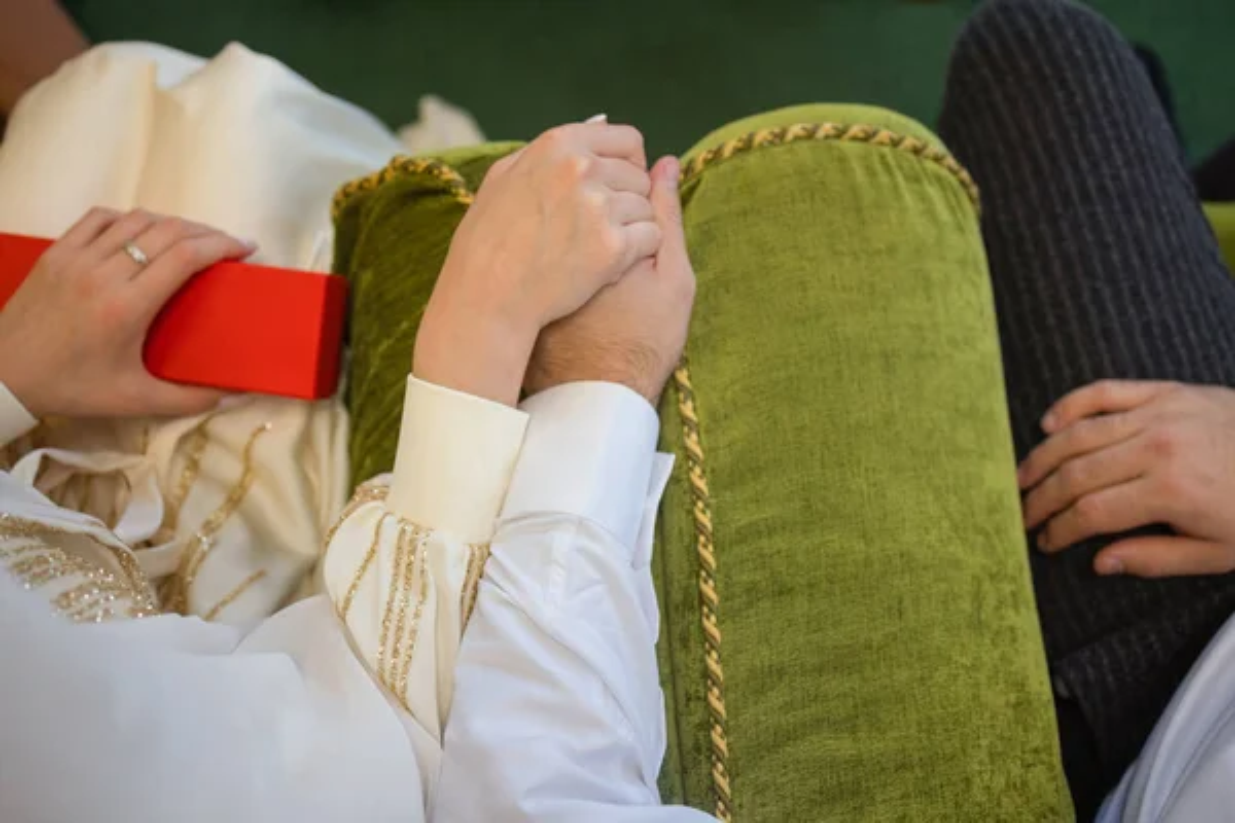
Estimate the white shirt cuff located at column 587, row 457's real width, not how big it looks in the image.
~7.0 centimeters.
the depth at the white shirt cuff located at column 587, row 457?
~72.8 centimeters.
